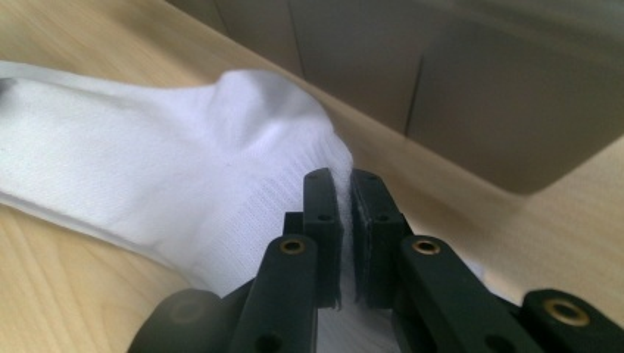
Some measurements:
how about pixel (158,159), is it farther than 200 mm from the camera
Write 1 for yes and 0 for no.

0

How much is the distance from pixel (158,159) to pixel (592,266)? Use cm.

~16.2 cm

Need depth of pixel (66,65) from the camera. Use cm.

~19.6 cm

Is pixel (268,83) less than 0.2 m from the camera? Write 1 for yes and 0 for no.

1

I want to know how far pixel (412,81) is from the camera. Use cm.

~11.0 cm

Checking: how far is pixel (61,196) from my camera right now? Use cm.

~12.5 cm

